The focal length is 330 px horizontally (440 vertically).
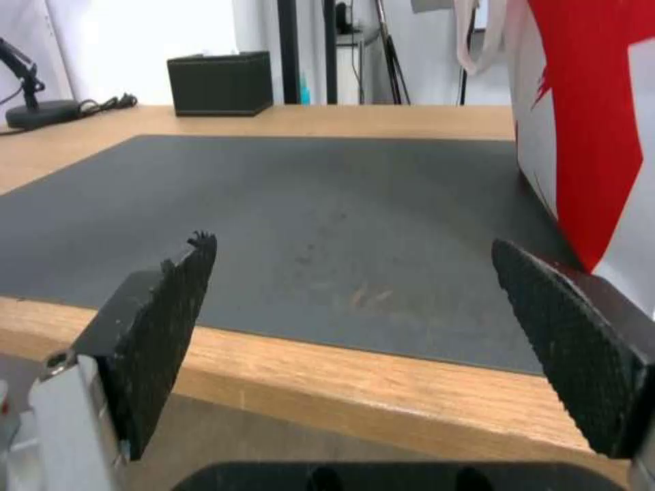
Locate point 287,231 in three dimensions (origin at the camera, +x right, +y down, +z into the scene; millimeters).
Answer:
(-42, -8, 336)

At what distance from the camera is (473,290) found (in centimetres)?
25.7

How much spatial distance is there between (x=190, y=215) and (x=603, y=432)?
378mm

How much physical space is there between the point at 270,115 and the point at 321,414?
0.625 metres

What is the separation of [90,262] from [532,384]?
371 millimetres

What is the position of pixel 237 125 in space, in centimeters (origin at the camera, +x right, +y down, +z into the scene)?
(-18.9, -18.3, 68.8)

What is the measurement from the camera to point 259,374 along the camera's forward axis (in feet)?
0.695

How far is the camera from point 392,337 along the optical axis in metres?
0.226

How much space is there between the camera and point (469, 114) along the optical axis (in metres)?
0.664

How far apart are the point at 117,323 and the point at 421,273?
0.237 metres

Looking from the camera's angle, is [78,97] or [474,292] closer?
[474,292]

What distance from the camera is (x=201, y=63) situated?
724 millimetres

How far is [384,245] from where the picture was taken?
308mm

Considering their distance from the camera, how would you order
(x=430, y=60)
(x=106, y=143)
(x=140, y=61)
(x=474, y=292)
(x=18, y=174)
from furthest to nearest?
(x=430, y=60), (x=140, y=61), (x=106, y=143), (x=18, y=174), (x=474, y=292)

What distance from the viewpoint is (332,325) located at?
9.34 inches

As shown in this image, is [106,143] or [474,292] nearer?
[474,292]

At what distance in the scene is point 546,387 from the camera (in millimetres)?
194

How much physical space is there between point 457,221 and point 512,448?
0.618 ft

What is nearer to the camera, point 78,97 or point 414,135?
point 414,135

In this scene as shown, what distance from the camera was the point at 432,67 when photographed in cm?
273.5

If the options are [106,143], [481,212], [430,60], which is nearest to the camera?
[481,212]

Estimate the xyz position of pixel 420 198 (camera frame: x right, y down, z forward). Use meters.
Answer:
(0.106, -0.038, 0.381)

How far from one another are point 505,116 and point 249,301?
59.4cm
